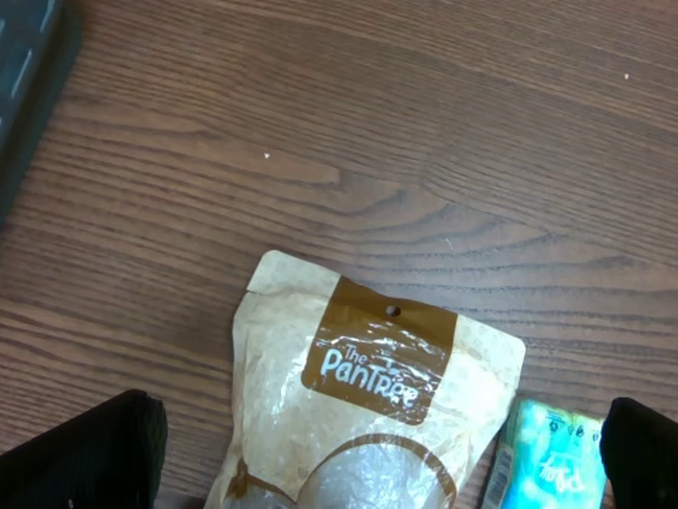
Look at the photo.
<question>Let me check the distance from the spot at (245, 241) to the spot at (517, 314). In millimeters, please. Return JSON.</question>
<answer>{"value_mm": 163}</answer>
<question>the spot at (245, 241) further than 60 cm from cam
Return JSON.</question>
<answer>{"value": false}</answer>
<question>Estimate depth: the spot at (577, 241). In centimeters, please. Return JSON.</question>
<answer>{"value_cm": 26.8}</answer>
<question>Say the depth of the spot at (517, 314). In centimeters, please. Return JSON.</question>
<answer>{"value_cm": 26.1}</answer>
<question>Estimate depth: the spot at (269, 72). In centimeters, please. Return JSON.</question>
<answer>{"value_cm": 28.3}</answer>
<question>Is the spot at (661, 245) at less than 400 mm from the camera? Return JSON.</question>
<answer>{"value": true}</answer>
